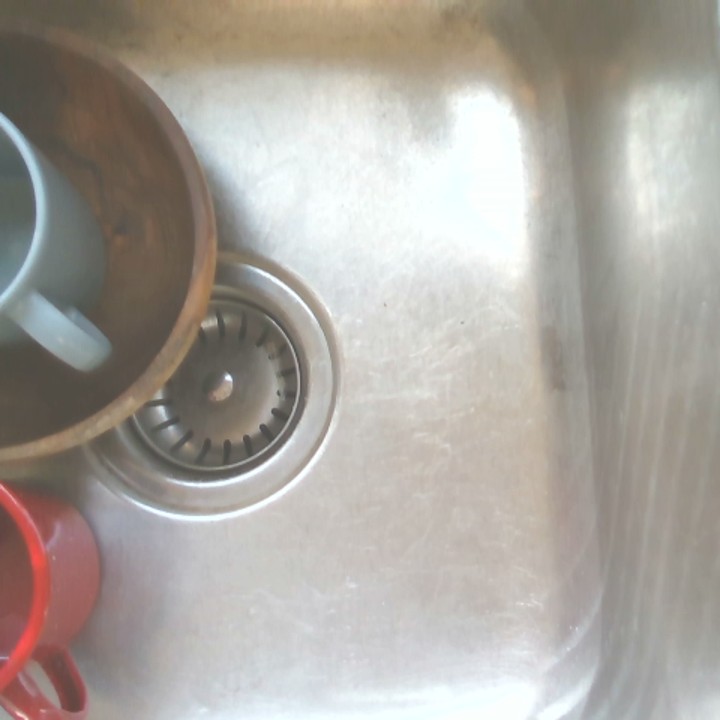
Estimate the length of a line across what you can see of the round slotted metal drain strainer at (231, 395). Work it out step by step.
Actual size ~ 7.6 cm
Edge pixels: (183, 466), (280, 325)
Apparent size = sqrt((280 - 183)**2 + (466 - 325)**2) = 171 px
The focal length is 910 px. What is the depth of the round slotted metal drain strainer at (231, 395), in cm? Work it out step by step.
Depth = focal length * actual size / apparent size = 910 * 7.6 / 171 = 40.4 cm
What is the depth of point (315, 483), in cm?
40.6
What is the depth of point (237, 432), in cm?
40.7
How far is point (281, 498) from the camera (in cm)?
40.6
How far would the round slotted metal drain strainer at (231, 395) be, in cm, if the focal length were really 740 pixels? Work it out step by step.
Depth = focal length * actual size / apparent size = 740 * 7.6 / 171 = 32.9 cm
